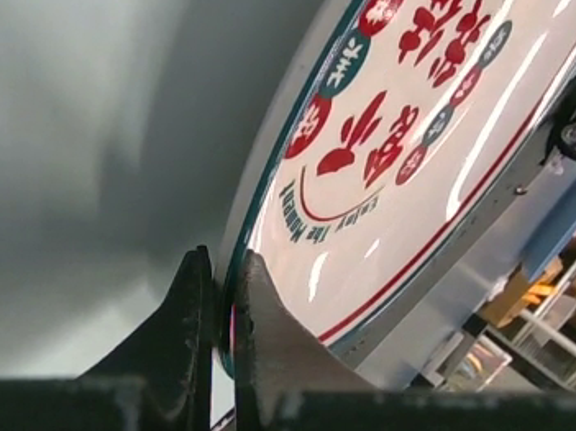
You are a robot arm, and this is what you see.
pixel <429, 54> depth value ... 19 cm.
pixel <194, 331> depth estimate ... 10 cm.
camera distance pixel <506, 30> minus pixel <268, 248> ... 5 cm.
pixel <82, 112> range from camera ... 9 cm.
